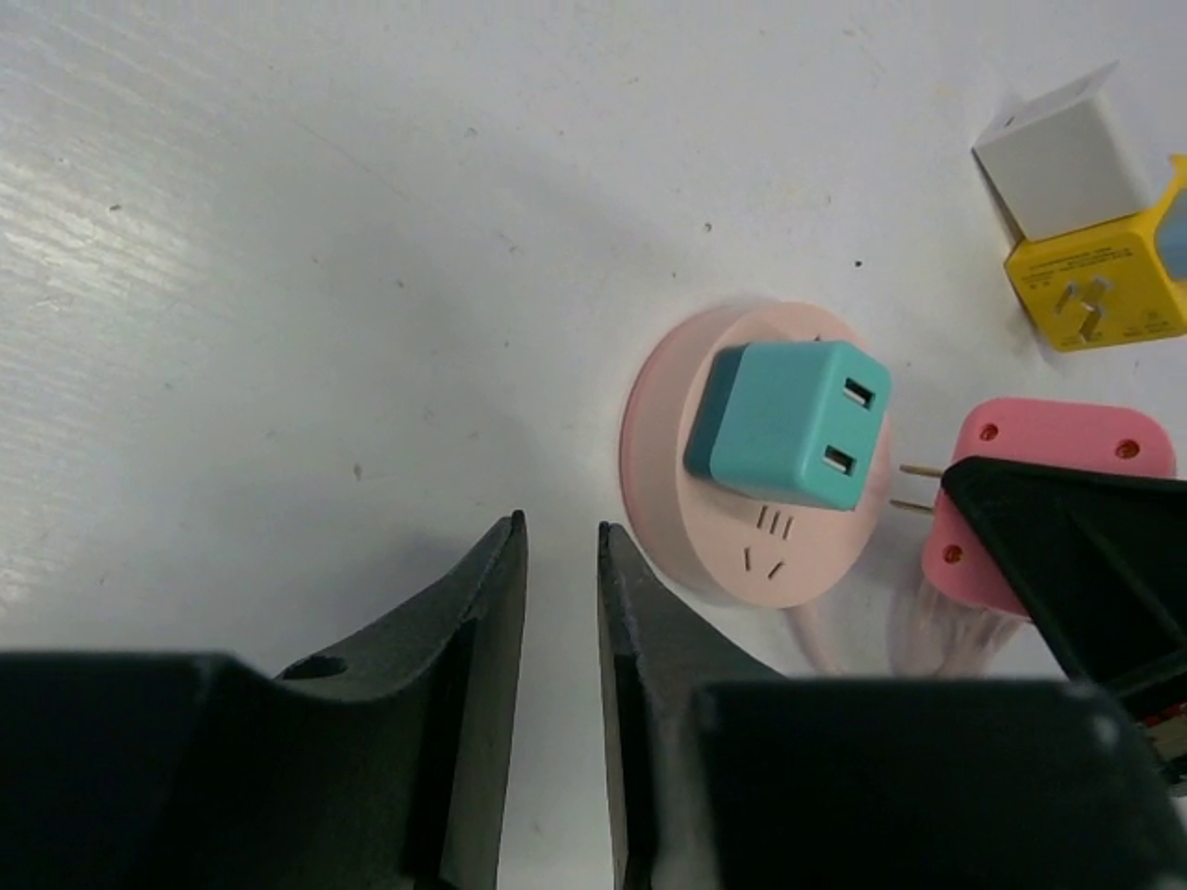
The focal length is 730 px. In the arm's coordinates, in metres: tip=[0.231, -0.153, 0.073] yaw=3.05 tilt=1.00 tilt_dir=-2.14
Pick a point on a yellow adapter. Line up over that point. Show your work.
Yellow adapter: at (1095, 279)
Spot straight below the gripper: (437, 504)
Offset right in the image ≈ 0.289 m
Offset up in the image ≈ 0.090 m
Image right, in the arm's axes = (cos(yaw), sin(yaw)) = (cos(3.05), sin(3.05)) = (-0.996, 0.091)
Image up, in the arm's axes = (-sin(yaw), cos(yaw)) = (-0.091, -0.996)
Move = offset right × image right + offset up × image up = 0.289 × (-0.996, 0.091) + 0.090 × (-0.091, -0.996) = (-0.296, -0.063) m
Goal = tip + move = (0.231, -0.153) + (-0.296, -0.063) = (-0.065, -0.216) m
Distance to move = √((-0.296)² + (-0.063)²) = 0.303 m
Lined up to begin with (within 0.02 m)? 0.303 ≥ 0.02, so no
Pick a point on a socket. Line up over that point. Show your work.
Socket: at (659, 418)
Spot straight below the gripper: (437, 504)
Offset right in the image ≈ 0.061 m
Offset up in the image ≈ 0.025 m
Image right, in the arm's axes = (cos(yaw), sin(yaw)) = (cos(3.05), sin(3.05)) = (-0.996, 0.091)
Image up, in the arm's axes = (-sin(yaw), cos(yaw)) = (-0.091, -0.996)
Move = offset right × image right + offset up × image up = 0.061 × (-0.996, 0.091) + 0.025 × (-0.091, -0.996) = (-0.063, -0.019) m
Goal = tip + move = (0.231, -0.153) + (-0.063, -0.019) = (0.168, -0.172) m
Distance to move = √((-0.063)² + (-0.019)²) = 0.066 m
Lined up to begin with (within 0.02 m)? 0.066 ≥ 0.02, so no
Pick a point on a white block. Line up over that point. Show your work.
White block: at (1061, 158)
Spot straight below the gripper: (437, 504)
Offset right in the image ≈ 0.259 m
Offset up in the image ≈ 0.137 m
Image right, in the arm's axes = (cos(yaw), sin(yaw)) = (cos(3.05), sin(3.05)) = (-0.996, 0.091)
Image up, in the arm's axes = (-sin(yaw), cos(yaw)) = (-0.091, -0.996)
Move = offset right × image right + offset up × image up = 0.259 × (-0.996, 0.091) + 0.137 × (-0.091, -0.996) = (-0.270, -0.113) m
Goal = tip + move = (0.231, -0.153) + (-0.270, -0.113) = (-0.039, -0.266) m
Distance to move = √((-0.270)² + (-0.113)²) = 0.293 m
Lined up to begin with (within 0.02 m)? 0.293 ≥ 0.02, so no
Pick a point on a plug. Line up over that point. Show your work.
Plug: at (1054, 429)
Spot straight below the gripper: (437, 504)
Offset right in the image ≈ 0.150 m
Offset up in the image ≈ 0.023 m
Image right, in the arm's axes = (cos(yaw), sin(yaw)) = (cos(3.05), sin(3.05)) = (-0.996, 0.091)
Image up, in the arm's axes = (-sin(yaw), cos(yaw)) = (-0.091, -0.996)
Move = offset right × image right + offset up × image up = 0.150 × (-0.996, 0.091) + 0.023 × (-0.091, -0.996) = (-0.151, -0.009) m
Goal = tip + move = (0.231, -0.153) + (-0.151, -0.009) = (0.080, -0.162) m
Distance to move = √((-0.151)² + (-0.009)²) = 0.151 m
Lined up to begin with (within 0.02 m)? 0.151 ≥ 0.02, so no
